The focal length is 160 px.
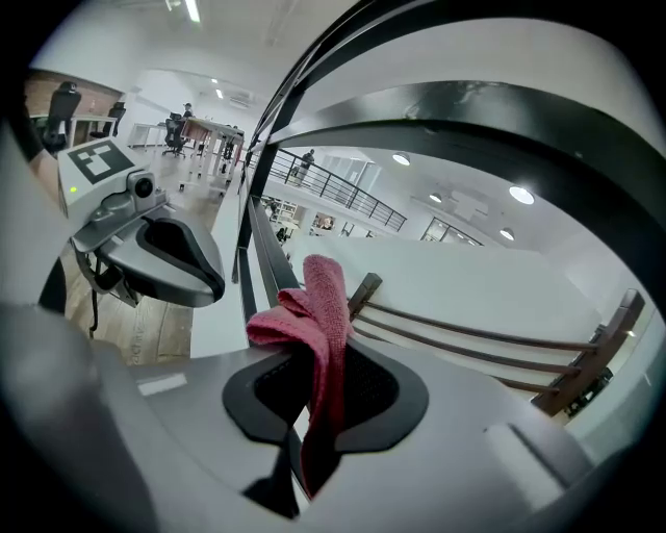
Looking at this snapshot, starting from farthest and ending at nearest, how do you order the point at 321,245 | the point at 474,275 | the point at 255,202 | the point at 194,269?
the point at 321,245, the point at 474,275, the point at 255,202, the point at 194,269

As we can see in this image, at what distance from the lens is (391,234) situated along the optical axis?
6699 mm

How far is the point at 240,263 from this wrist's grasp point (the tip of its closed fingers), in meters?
0.420

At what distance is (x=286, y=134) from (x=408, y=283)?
1.360 m

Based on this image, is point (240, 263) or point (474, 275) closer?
point (240, 263)

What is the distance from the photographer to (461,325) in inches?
34.80

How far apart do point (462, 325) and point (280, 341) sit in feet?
4.274

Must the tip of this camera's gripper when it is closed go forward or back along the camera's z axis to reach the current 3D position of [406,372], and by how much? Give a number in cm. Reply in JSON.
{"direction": "back", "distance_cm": 4.0}

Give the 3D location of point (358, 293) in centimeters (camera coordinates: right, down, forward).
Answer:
(27.3, 36.9, 169.4)

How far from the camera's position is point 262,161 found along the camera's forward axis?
14.94 inches

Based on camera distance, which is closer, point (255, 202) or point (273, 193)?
point (255, 202)

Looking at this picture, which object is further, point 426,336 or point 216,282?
point 426,336

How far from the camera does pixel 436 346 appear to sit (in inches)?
38.00

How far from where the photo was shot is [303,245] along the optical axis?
9.769ft

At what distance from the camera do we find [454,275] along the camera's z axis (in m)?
1.005

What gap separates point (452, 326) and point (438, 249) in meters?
0.606

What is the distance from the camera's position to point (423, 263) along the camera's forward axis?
121.8cm

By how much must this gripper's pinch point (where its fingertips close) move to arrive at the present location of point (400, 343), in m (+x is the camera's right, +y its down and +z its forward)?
(0.582, 0.671, 1.097)

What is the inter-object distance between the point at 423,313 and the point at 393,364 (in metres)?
1.323

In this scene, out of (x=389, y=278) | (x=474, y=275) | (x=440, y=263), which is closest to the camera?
(x=474, y=275)

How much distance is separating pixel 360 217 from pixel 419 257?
4606 mm

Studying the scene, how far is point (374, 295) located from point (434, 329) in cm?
66.2

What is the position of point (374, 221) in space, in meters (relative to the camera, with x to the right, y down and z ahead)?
(1.591, -1.525, 5.972)

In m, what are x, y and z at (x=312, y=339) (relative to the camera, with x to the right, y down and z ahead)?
(-0.013, 0.049, 0.088)

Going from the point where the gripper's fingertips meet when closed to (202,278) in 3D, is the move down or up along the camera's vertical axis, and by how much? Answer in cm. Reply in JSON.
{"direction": "up", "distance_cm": 3.9}

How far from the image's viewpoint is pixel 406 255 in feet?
4.431

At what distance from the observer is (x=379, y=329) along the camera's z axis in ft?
4.585
